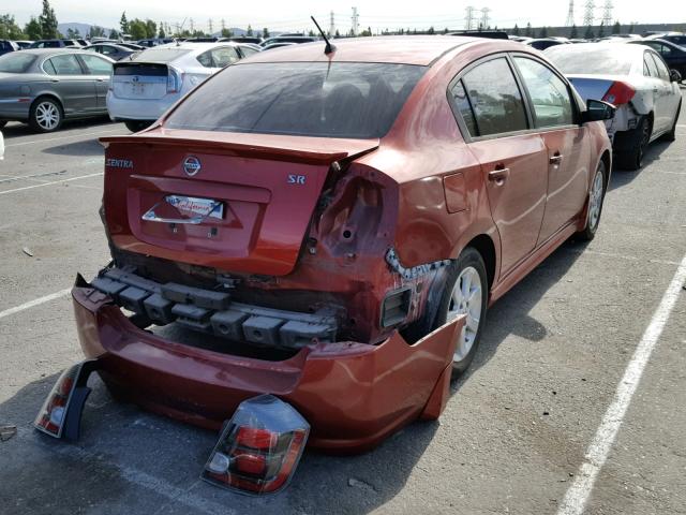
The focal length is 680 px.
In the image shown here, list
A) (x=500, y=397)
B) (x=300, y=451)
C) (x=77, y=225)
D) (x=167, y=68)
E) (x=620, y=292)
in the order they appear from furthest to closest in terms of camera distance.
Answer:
(x=167, y=68) → (x=77, y=225) → (x=620, y=292) → (x=500, y=397) → (x=300, y=451)

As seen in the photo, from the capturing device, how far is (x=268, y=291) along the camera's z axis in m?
2.96

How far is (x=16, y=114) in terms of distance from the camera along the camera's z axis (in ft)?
42.9

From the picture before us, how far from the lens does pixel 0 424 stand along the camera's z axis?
3326 mm

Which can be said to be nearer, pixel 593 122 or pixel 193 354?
pixel 193 354

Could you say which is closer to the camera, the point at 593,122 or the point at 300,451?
the point at 300,451

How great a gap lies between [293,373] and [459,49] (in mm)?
2118

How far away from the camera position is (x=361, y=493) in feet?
9.24

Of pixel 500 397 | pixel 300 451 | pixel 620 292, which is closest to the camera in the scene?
pixel 300 451

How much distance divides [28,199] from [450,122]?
20.6 ft

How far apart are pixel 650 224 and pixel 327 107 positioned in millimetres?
4505

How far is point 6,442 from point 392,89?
2.51 metres

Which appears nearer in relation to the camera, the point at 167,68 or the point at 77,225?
the point at 77,225

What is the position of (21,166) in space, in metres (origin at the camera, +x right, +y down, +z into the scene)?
(-4.78, -1.35, 10.18)

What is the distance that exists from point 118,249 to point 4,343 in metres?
1.35

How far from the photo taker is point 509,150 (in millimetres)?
3859

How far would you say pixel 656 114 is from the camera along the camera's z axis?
952 centimetres

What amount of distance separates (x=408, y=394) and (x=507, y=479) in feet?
1.79

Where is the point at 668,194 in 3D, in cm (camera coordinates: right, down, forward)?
(375, -72, 789)

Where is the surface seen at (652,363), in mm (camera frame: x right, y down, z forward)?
(1767, 603, 3904)

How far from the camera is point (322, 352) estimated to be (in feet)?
8.85

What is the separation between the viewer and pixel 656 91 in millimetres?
9406

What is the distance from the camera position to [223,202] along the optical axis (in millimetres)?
2967
